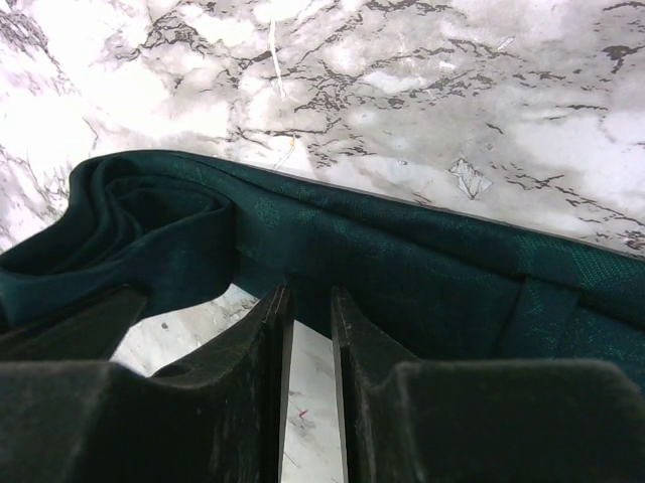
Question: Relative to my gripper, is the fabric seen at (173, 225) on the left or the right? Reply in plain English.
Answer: To center on the fabric seen at (173, 225), the arm must translate left.

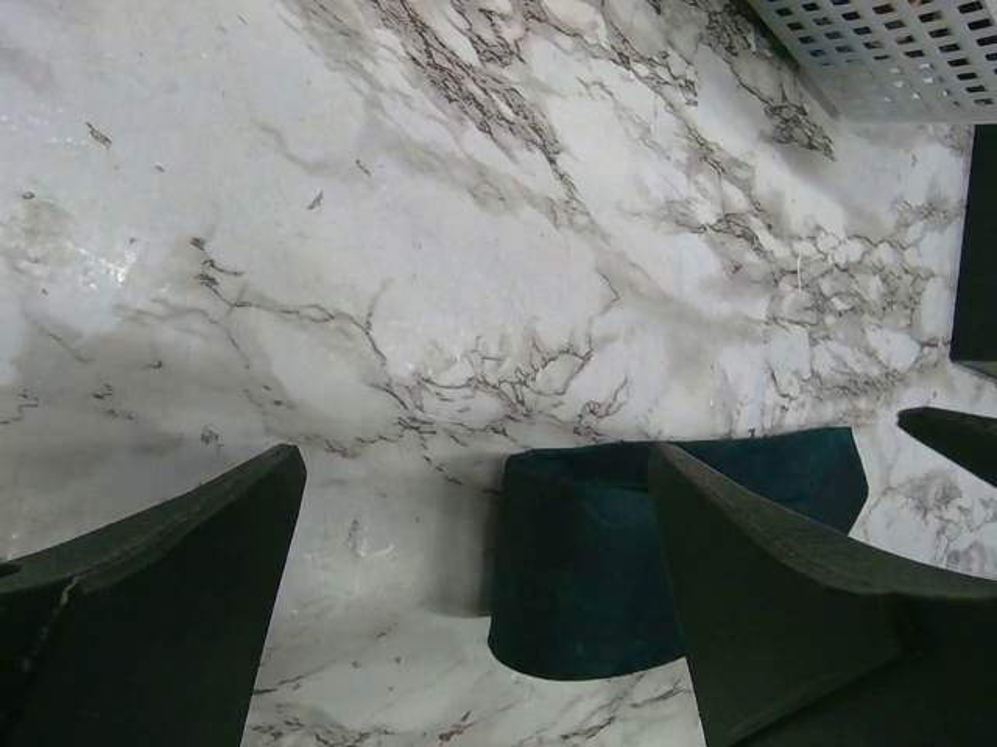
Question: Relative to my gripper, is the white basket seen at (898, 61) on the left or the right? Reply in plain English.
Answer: To center on the white basket seen at (898, 61), the arm must translate right.

